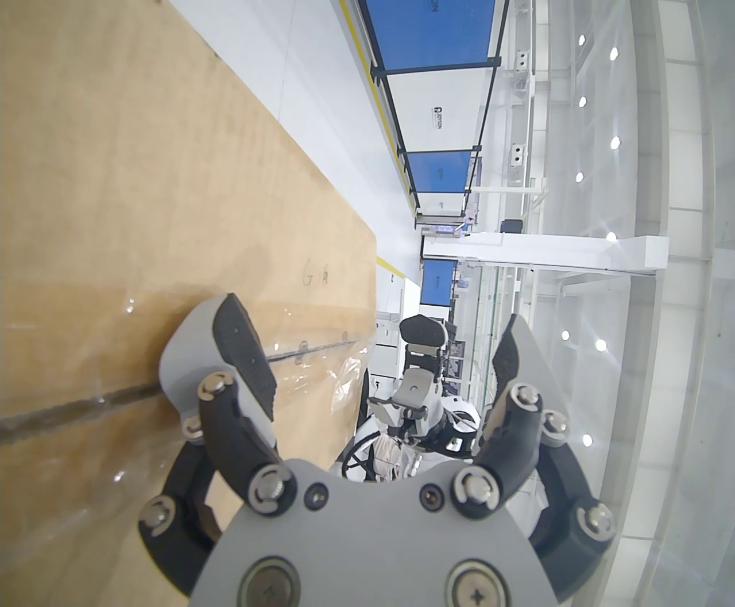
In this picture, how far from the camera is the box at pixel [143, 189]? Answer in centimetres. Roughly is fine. Close to 8 cm.
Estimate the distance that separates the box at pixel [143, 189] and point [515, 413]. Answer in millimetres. It's about 123 mm.
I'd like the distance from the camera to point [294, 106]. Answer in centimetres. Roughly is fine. Close to 142 cm.
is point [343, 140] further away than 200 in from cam nope
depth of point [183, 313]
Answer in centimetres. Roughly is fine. Around 9 cm.
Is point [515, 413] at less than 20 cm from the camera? yep
